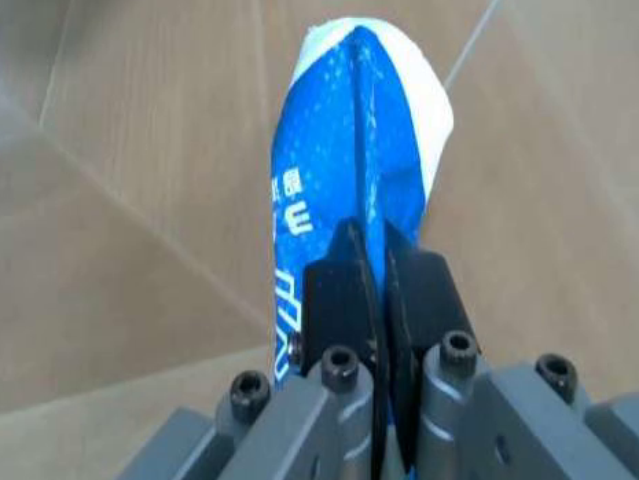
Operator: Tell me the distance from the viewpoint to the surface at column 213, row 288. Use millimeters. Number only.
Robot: 216
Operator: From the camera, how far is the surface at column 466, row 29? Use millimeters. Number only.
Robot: 267
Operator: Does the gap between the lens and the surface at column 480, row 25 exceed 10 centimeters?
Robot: Yes
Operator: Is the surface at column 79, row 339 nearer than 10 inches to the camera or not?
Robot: Yes
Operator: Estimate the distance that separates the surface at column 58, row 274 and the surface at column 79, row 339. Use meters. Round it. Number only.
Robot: 0.04
